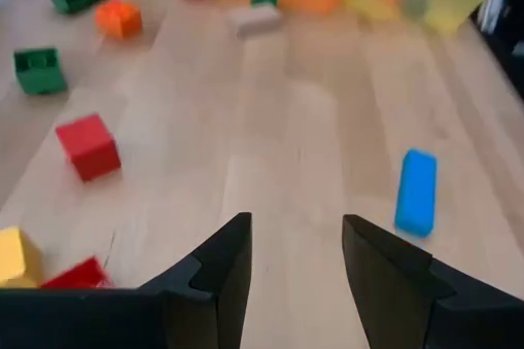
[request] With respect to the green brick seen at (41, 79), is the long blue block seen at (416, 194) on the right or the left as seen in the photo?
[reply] Right.
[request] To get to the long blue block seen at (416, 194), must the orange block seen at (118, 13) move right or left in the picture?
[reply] Right.
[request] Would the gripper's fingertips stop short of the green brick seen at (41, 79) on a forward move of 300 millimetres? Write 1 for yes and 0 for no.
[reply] 0
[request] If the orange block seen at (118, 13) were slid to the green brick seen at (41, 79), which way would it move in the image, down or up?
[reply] Down.
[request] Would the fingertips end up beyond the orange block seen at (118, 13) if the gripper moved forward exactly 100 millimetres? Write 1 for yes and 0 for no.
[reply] 0
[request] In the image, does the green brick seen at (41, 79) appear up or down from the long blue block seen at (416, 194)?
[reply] Up.
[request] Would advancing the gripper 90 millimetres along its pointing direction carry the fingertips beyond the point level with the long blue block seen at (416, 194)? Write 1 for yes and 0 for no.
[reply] 0
